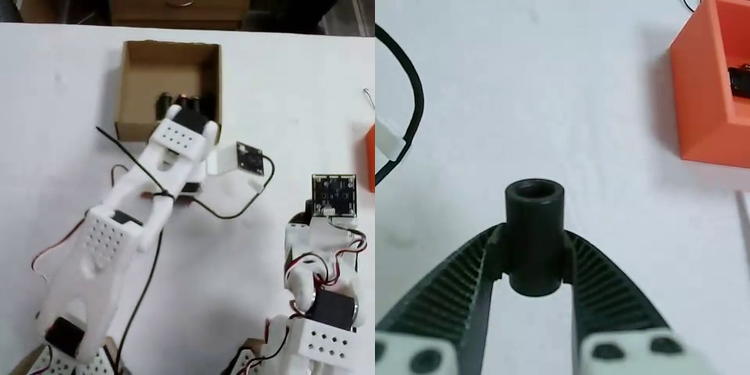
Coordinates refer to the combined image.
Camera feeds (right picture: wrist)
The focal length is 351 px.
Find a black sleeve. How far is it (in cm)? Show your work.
Position in the image: (535, 219)
Opposite edges: (535, 178), (535, 296)
Size in the image = 296 - 178 = 118 px
Real size: about 4.4 cm
Distance from the camera = focal length * real size / size in the image = 351 * 4.4 / 118 = 13.1 cm
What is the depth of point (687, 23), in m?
0.261
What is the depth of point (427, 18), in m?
0.255
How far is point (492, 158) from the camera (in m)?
0.223
